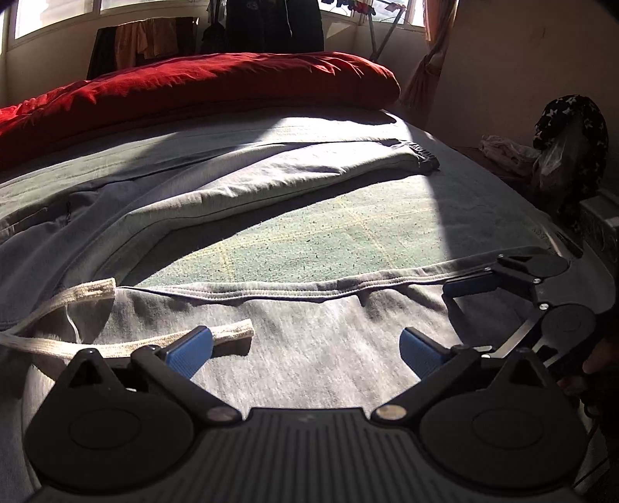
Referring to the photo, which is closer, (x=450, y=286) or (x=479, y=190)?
(x=450, y=286)

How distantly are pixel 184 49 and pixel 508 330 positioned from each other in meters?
1.894

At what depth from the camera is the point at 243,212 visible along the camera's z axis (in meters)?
0.312

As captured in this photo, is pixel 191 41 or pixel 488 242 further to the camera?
pixel 191 41

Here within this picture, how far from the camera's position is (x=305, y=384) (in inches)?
7.04

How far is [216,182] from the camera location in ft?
1.176

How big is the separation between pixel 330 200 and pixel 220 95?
48.0 cm

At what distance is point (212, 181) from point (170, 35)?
1.511 meters

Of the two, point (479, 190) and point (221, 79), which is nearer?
point (479, 190)

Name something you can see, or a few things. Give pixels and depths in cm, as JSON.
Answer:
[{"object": "red duvet", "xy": [231, 80], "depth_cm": 60.1}, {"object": "dark cuff", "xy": [424, 158], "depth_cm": 50.8}, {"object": "green plaid sheet", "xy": [349, 224], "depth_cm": 32.0}]

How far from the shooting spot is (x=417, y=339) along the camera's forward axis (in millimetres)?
117

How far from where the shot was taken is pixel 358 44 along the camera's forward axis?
6.938 ft

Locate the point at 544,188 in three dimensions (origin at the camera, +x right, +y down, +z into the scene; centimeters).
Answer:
(92.0, -28.2, 80.9)

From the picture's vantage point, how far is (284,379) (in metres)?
0.180

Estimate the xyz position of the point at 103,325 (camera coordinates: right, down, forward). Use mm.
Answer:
(-154, 49, 175)

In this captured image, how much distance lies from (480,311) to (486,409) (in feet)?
0.771

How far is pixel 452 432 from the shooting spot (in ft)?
0.158

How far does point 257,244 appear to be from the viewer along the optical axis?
0.906ft
